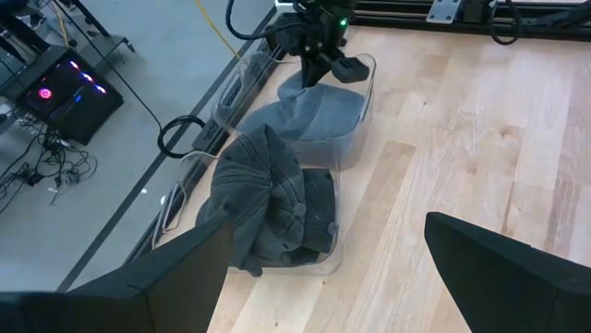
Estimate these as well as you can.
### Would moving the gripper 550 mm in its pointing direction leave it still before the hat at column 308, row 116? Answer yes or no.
No.

